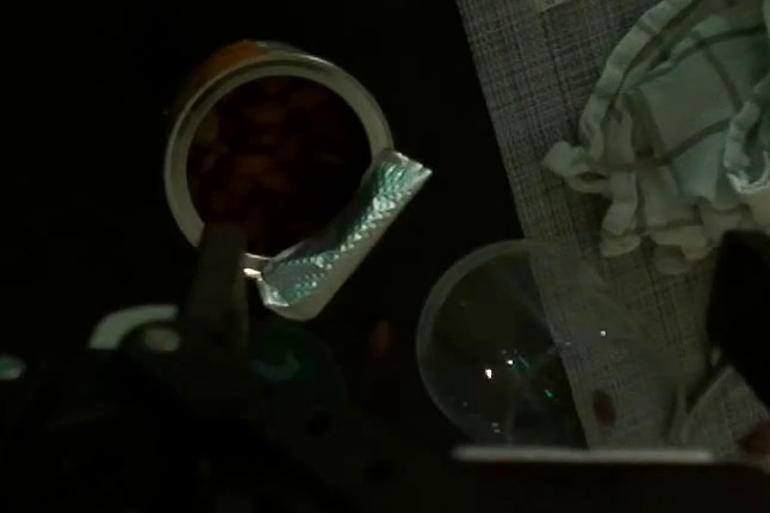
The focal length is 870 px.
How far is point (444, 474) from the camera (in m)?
0.084
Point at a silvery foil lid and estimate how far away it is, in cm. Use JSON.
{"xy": [302, 276], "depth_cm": 31.6}
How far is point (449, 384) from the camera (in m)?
0.414
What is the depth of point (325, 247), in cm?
31.8
